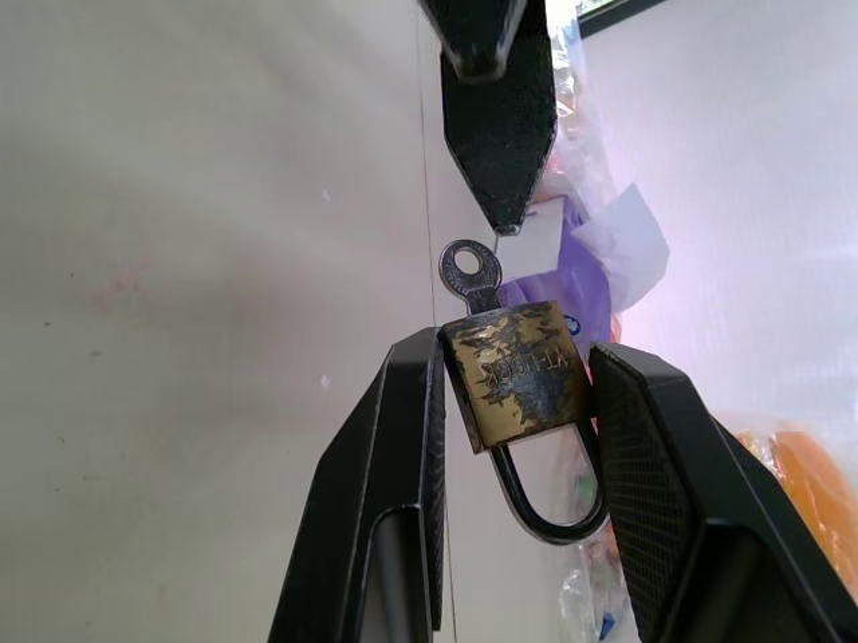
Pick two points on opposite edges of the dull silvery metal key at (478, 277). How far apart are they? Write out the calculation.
Real size ≈ 1.3 cm
Edge pixels: (440, 277), (502, 277)
Size in pixels = 502 - 440 = 62 px
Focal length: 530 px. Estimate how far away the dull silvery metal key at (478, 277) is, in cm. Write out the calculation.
Distance = focal length * real size / size in pixels = 530 * 1.3 / 62 = 11.1 cm
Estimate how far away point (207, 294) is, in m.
0.165
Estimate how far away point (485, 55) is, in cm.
7.6
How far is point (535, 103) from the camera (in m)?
0.114
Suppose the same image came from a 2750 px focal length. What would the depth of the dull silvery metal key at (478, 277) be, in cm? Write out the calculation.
Distance = focal length * real size / size in pixels = 2750 * 1.3 / 62 = 57.7 cm
